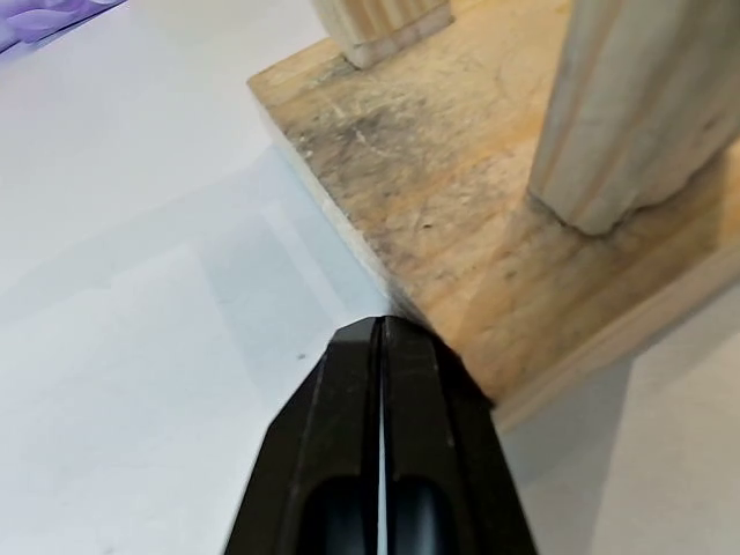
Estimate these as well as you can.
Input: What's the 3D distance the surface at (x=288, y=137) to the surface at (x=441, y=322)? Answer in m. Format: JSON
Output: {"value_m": 0.082}
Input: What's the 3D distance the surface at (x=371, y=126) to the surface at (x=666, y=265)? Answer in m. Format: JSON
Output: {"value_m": 0.086}
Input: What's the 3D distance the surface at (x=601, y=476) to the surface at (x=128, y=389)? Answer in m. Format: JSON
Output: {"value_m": 0.136}
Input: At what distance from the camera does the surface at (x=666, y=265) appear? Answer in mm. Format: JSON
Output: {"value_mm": 74}
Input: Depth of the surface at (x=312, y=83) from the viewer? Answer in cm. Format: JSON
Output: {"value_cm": 12.6}
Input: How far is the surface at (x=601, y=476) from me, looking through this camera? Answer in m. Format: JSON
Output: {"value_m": 0.081}
